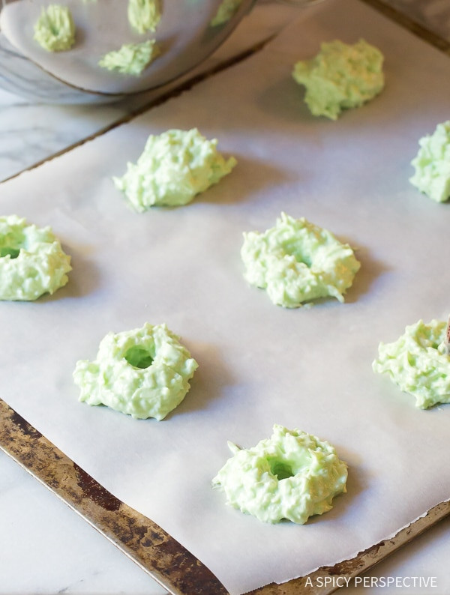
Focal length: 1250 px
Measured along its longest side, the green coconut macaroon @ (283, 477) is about 58 millimeters.
